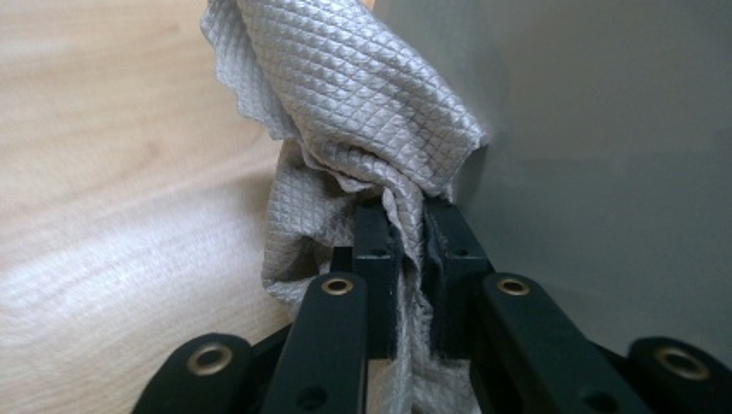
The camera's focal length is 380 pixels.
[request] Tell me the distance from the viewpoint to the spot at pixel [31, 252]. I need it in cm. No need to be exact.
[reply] 12
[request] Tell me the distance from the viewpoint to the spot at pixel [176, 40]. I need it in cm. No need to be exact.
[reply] 17
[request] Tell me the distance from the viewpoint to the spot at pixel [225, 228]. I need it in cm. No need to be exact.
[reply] 14
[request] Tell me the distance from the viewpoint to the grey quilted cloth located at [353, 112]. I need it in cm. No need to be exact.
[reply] 9
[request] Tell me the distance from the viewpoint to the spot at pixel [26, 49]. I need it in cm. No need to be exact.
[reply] 15
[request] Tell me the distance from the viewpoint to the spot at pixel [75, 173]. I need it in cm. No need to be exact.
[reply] 13
